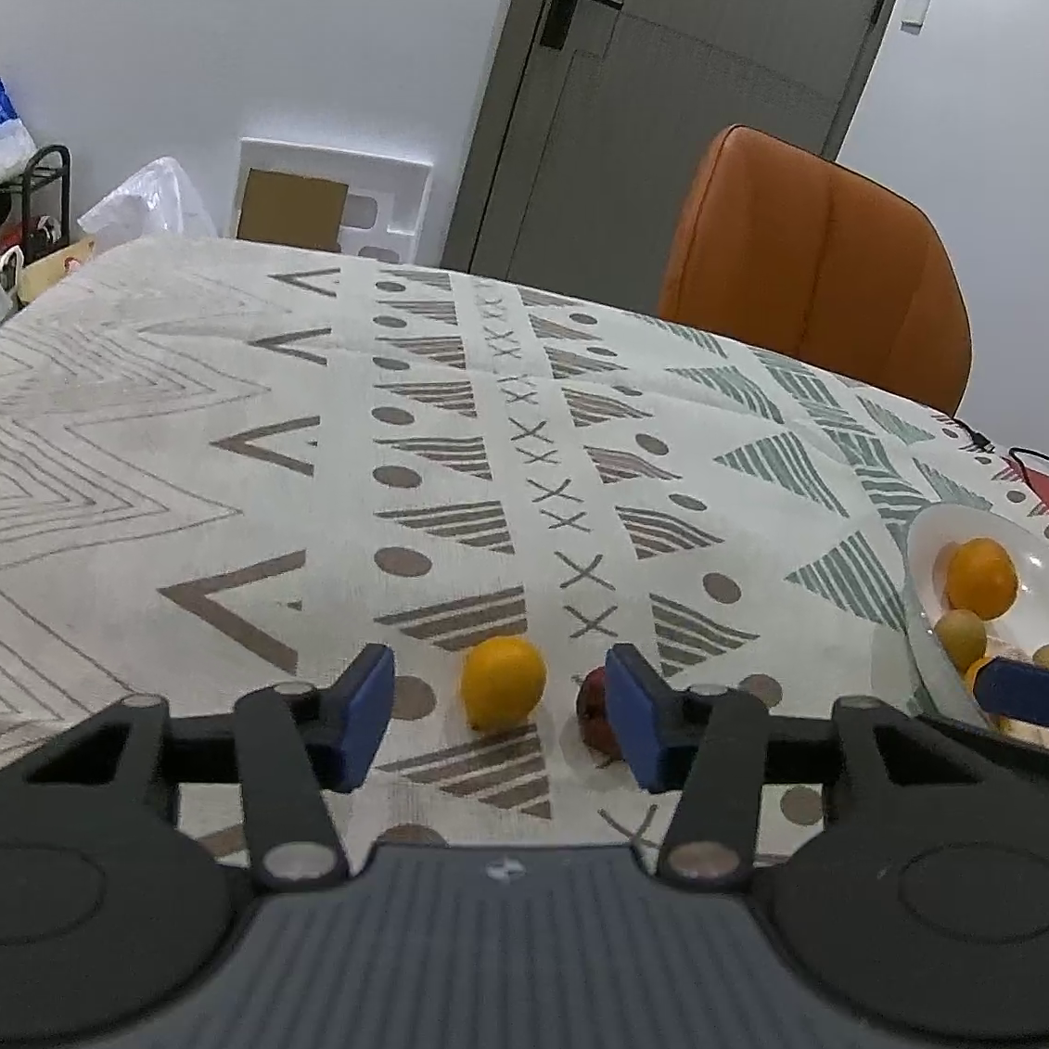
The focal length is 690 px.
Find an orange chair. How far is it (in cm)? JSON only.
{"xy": [817, 266], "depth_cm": 72.8}
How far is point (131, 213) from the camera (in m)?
1.24
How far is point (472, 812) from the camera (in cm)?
16.8
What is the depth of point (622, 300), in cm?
170.4
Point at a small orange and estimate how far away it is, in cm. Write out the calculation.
Pixel: (504, 681)
Edges: (459, 685), (545, 685)
Span in pixels = 545 − 459 = 86 px
Physical span ≈ 2.4 cm
Distance from the camera = focal length × physical span / span in pixels = 690 × 2.4 / 86 = 19.3 cm
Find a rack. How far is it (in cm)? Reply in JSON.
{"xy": [65, 198], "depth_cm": 134.1}
